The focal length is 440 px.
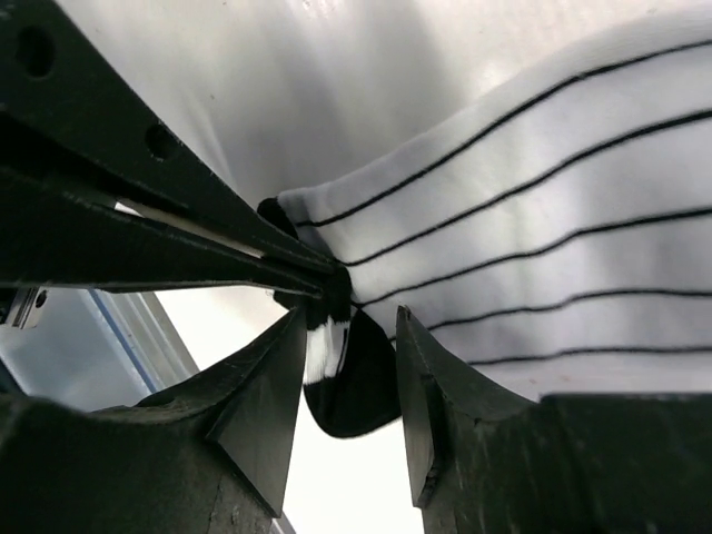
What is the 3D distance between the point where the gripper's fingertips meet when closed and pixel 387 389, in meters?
0.03

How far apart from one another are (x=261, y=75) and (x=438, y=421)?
5.22 inches

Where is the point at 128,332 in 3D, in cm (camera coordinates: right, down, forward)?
(-17.2, 4.9, 31.6)

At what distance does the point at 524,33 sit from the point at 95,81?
0.09 m

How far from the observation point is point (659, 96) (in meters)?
0.09

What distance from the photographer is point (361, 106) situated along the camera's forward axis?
5.36 inches

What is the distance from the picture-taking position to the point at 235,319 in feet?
0.76

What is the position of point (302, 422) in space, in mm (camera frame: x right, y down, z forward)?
(-34, 85, 237)

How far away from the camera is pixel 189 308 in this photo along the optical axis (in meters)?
0.26

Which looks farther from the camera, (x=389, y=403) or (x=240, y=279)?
(x=389, y=403)

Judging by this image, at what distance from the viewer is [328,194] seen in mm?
149

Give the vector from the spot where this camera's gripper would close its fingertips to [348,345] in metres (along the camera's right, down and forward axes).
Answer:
(-0.001, 0.012, 0.017)

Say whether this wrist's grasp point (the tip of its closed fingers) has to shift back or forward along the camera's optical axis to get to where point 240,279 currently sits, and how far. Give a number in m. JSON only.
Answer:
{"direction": "back", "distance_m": 0.022}

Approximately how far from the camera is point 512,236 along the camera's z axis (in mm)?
121

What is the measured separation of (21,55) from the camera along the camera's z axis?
0.07 metres

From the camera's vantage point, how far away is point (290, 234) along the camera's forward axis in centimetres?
16.5

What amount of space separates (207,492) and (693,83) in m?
0.12

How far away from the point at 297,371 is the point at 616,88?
0.372ft

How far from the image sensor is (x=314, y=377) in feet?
0.55

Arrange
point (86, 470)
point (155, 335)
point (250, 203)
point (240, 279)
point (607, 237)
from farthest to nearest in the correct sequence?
1. point (155, 335)
2. point (250, 203)
3. point (240, 279)
4. point (607, 237)
5. point (86, 470)

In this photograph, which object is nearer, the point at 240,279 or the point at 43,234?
the point at 43,234

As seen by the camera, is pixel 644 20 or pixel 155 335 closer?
pixel 644 20

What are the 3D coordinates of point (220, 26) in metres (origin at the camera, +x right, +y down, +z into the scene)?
(-0.051, -0.085, 0.154)

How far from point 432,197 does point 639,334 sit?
0.215 feet

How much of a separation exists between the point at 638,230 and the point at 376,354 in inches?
3.77

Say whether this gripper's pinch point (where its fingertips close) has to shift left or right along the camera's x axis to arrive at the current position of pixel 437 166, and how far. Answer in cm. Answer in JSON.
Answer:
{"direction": "right", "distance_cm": 2.6}

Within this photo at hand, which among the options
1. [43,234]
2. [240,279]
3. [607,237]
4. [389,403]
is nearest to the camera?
[43,234]
